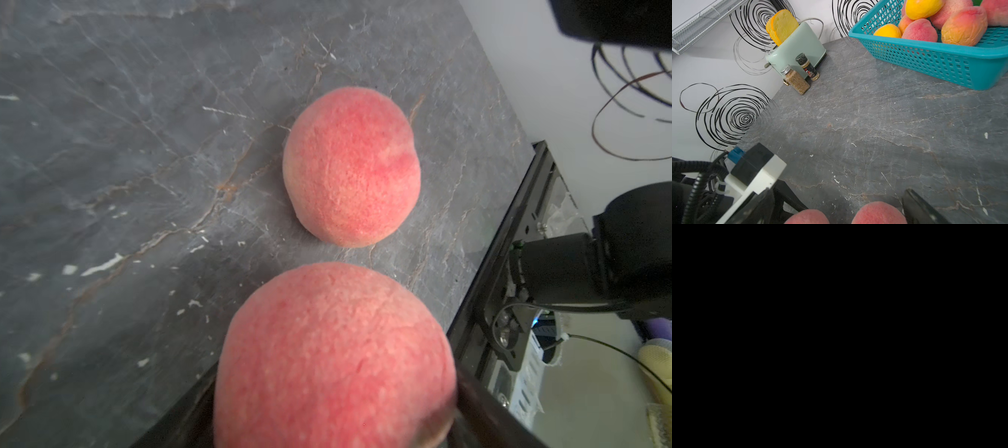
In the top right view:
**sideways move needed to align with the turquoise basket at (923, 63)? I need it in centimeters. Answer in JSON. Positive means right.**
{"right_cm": 16.1}

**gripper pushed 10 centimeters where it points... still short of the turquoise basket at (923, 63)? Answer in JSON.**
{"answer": true}

